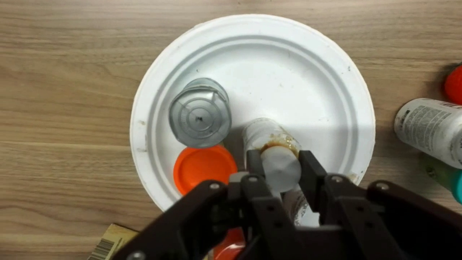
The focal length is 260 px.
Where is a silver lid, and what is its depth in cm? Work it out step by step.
Position in the image: (199, 113)
Opposite edges: (168, 118), (229, 108)
Apparent size = √((229 - 168)² + (118 - 108)²) = 62 px
Real size ≈ 4.2 cm
Depth = focal length · real size / apparent size = 260 · 4.2 / 62 = 17.6 cm
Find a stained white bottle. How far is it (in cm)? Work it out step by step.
Position in the image: (428, 117)
Opposite edges: (426, 153), (437, 100)
Apparent size = √((437 - 426)² + (153 - 100)²) = 54 px
Real size ≈ 4.7 cm
Depth = focal length · real size / apparent size = 260 · 4.7 / 54 = 22.6 cm
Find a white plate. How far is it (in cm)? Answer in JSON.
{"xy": [287, 75], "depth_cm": 23.9}
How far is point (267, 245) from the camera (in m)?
0.077
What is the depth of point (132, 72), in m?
0.238
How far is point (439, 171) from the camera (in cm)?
23.7
